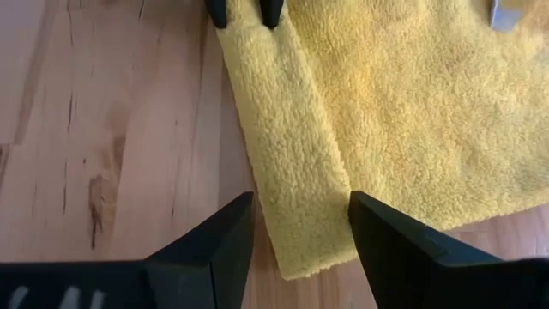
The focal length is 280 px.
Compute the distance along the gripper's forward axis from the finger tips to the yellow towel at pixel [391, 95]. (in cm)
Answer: 5.9
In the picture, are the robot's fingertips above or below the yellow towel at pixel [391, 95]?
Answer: below
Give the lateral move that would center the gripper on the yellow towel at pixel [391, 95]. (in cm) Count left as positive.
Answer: -5.3
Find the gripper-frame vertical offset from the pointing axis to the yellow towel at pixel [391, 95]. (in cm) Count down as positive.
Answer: -3.3
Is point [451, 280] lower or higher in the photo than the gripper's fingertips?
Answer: lower
